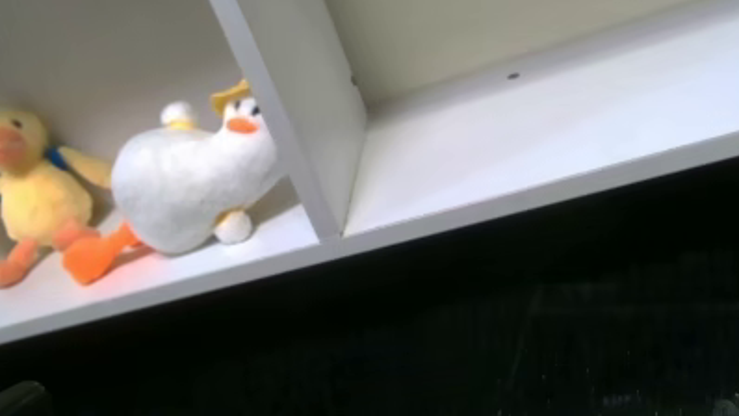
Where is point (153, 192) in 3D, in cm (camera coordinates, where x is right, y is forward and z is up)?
(-12.4, 34.3, 0.9)

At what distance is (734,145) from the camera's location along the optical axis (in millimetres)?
280

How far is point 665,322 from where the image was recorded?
310 millimetres

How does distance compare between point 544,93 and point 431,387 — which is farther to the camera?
point 544,93

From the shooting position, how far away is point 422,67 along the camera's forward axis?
474 millimetres

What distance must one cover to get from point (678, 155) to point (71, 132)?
0.424 metres

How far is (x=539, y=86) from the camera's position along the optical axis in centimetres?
40.4

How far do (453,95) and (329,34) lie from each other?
100 mm

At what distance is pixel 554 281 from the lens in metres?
0.364

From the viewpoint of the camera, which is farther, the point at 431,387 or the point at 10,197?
the point at 10,197

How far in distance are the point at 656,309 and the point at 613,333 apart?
0.027 metres

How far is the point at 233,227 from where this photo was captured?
1.157 feet

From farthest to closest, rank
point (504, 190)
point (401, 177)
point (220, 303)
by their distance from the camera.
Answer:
point (220, 303)
point (401, 177)
point (504, 190)

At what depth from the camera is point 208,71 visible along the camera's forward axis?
440 millimetres

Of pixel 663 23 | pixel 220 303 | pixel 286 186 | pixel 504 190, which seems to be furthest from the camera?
pixel 220 303

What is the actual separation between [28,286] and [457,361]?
0.299 meters

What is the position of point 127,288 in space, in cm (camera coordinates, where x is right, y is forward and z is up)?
(-14.6, 35.8, -4.9)

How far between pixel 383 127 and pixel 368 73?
0.203 ft

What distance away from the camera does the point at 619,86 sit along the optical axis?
14.23 inches

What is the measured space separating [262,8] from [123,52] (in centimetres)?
18.9

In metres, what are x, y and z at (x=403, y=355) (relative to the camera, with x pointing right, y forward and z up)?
(0.020, 0.356, -0.086)

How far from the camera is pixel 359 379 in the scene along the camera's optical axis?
1.157 feet

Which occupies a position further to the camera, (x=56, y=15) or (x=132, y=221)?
(x=56, y=15)
